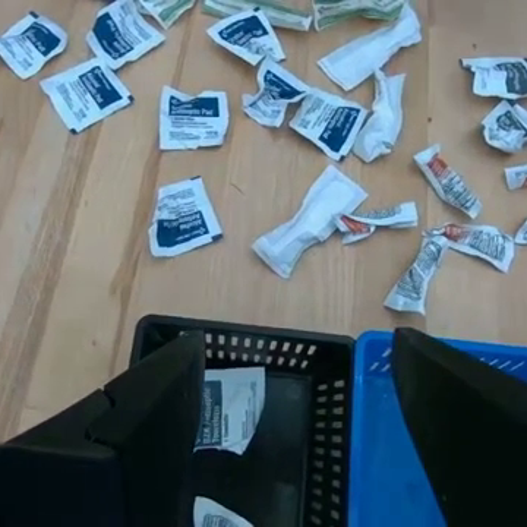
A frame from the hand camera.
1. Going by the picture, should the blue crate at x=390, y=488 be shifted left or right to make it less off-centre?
left
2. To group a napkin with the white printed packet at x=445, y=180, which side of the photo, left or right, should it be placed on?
right
